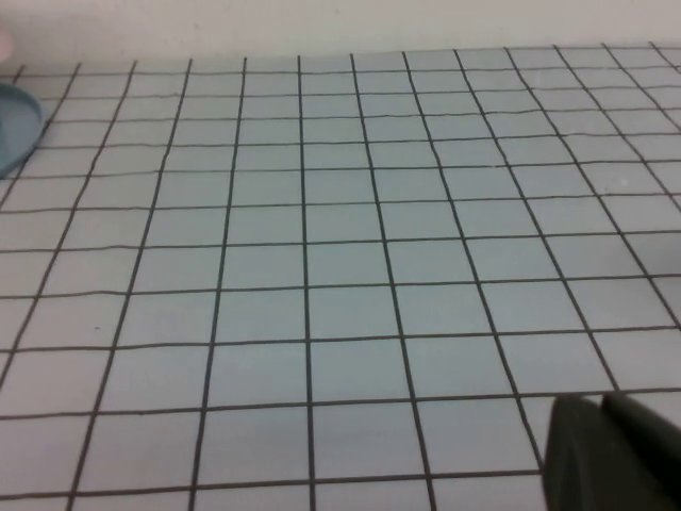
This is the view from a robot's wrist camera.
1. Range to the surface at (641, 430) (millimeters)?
The depth is 98 millimeters.
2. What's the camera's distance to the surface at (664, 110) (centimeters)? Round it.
I'd say 47 centimeters.
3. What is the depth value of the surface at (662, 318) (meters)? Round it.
That's 0.32 meters.
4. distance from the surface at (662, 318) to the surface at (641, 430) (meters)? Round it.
Somewhere around 0.25 meters.
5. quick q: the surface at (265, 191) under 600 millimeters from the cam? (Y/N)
Y.
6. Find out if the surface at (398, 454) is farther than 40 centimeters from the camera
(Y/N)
N.
